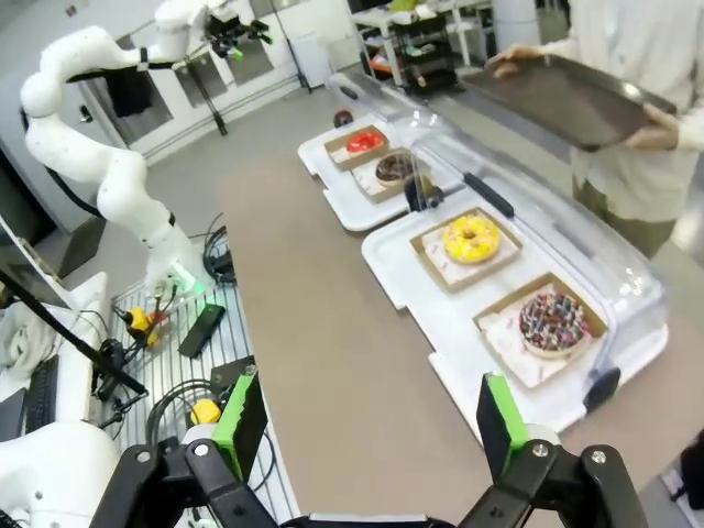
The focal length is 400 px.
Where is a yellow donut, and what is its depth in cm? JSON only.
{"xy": [473, 237], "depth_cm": 64.5}
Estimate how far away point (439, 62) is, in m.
3.054
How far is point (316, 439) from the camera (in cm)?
51.1
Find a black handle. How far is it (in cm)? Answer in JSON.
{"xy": [485, 191], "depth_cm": 43.6}
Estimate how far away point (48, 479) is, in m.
0.277
